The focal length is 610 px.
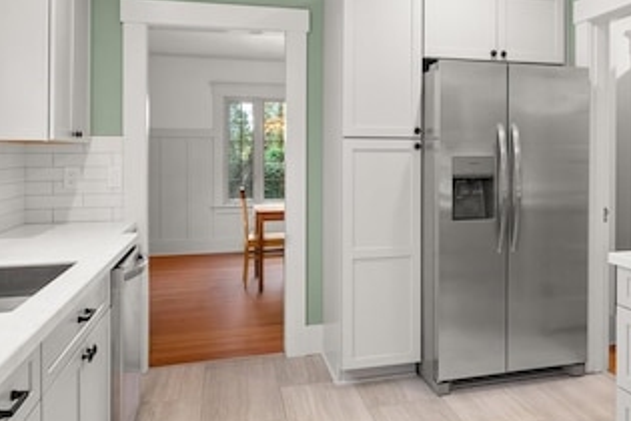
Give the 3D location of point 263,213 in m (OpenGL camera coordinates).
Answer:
(-0.46, -0.02, -6.08)

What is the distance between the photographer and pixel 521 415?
3.03m

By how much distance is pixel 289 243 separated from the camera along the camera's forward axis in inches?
159

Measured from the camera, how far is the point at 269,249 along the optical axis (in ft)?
22.1

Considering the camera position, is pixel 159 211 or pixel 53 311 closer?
pixel 53 311

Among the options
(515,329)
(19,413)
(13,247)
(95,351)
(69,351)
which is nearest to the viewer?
(19,413)

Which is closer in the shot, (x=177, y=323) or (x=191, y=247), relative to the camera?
(x=177, y=323)

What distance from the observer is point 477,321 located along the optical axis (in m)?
3.32

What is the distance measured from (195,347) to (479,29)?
2.80 m

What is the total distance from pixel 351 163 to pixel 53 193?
5.66 feet

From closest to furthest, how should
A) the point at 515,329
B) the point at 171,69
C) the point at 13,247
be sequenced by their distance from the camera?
the point at 13,247, the point at 515,329, the point at 171,69

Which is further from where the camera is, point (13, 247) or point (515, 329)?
point (515, 329)

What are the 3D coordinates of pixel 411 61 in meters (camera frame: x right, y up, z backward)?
(0.56, 0.86, -3.44)

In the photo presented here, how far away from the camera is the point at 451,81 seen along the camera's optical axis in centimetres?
317

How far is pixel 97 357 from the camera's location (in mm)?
2337

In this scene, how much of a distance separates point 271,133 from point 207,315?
3.71 metres

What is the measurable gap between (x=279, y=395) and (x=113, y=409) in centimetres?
108

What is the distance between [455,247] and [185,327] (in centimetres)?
244

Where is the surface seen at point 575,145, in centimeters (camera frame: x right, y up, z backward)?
(148, 37, -329)

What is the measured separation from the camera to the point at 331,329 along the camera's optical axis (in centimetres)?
382

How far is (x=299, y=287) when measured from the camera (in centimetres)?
404

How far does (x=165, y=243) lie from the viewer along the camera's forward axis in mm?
8181

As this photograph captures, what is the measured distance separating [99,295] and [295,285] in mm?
1767
